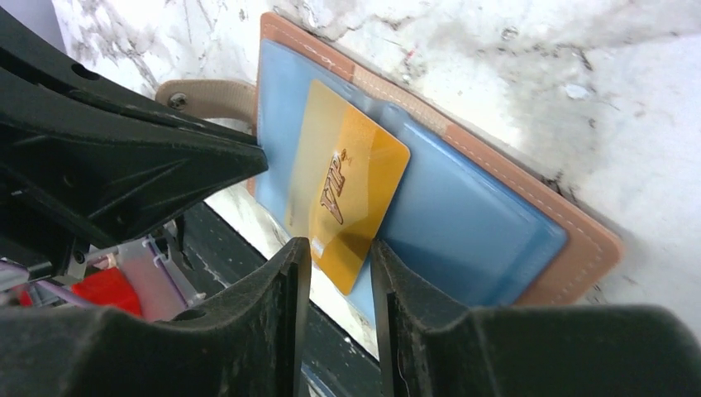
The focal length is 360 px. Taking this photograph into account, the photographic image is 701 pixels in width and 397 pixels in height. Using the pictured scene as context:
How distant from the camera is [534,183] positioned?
100 millimetres

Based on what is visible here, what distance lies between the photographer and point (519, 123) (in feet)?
0.333

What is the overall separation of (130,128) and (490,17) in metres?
0.134

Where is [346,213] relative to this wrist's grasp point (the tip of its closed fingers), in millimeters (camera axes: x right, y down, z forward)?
(3, -13, 4)

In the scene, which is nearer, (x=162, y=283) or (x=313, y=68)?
(x=313, y=68)

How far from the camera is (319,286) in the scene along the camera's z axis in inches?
8.06

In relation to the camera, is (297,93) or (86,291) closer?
(297,93)

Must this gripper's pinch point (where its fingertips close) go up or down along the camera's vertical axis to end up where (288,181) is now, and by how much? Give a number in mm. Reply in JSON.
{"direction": "up", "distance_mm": 28}

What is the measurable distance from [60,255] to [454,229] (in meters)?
0.161

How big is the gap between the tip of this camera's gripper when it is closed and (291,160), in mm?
49

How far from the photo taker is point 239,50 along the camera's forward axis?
18.9cm

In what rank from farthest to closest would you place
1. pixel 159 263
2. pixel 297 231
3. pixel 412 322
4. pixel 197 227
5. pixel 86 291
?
pixel 86 291 → pixel 159 263 → pixel 197 227 → pixel 297 231 → pixel 412 322

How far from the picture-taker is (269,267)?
0.356 ft

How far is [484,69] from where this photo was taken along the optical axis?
10.4 cm

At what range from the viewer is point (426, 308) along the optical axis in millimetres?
77

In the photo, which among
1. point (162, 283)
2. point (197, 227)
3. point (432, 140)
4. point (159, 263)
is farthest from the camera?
point (162, 283)

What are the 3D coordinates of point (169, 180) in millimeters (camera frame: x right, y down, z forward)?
(-84, -9, 165)

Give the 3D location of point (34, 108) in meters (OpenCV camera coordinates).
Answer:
(-0.107, -0.031, 0.119)

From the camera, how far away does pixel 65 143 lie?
132mm

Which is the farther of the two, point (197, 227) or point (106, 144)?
point (197, 227)

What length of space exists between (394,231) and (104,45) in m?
0.382

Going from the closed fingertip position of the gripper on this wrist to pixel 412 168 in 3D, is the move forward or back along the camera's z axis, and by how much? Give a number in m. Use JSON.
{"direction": "back", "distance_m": 0.025}

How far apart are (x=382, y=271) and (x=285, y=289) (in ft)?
0.095

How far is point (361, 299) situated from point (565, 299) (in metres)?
0.091

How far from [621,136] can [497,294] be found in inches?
2.24

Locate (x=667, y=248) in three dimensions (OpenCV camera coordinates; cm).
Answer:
(7.6, 1.2, 8.6)

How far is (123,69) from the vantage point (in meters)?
0.335
